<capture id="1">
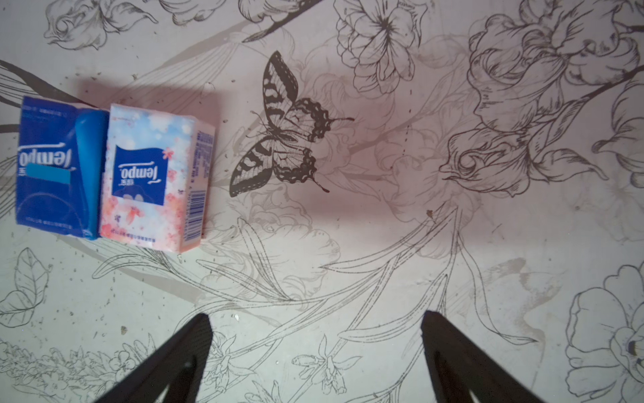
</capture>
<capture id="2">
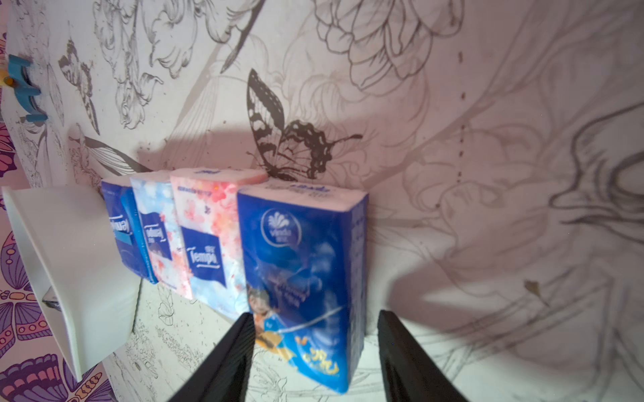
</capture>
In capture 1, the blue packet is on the left.
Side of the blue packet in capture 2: left.
